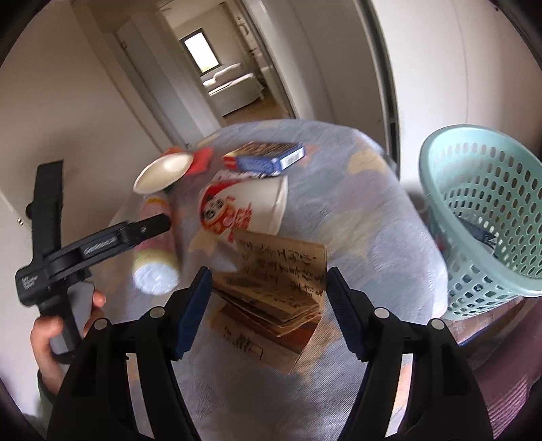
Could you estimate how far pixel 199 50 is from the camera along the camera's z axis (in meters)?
3.398

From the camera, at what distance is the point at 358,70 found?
453 mm

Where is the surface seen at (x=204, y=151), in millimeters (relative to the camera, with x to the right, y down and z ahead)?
(-117, -122, 340)

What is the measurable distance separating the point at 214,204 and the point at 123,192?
2.713 ft

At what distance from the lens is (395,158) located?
531mm

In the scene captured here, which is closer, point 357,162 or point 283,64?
point 357,162

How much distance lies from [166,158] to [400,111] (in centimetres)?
53.1

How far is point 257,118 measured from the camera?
8.731 ft

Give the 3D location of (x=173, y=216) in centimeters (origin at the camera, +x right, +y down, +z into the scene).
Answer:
(-14.2, -0.5, 28.3)

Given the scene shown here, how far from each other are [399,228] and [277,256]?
0.102m

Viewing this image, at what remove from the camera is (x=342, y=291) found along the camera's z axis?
8.7 cm

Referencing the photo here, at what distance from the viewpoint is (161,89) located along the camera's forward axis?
1658 millimetres

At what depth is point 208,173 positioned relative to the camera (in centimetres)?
31.6

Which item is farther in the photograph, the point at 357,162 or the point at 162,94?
the point at 162,94

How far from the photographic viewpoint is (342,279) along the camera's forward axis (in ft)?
0.312

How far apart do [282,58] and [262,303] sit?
3.293 feet

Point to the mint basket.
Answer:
(481, 217)

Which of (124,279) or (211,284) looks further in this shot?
(124,279)
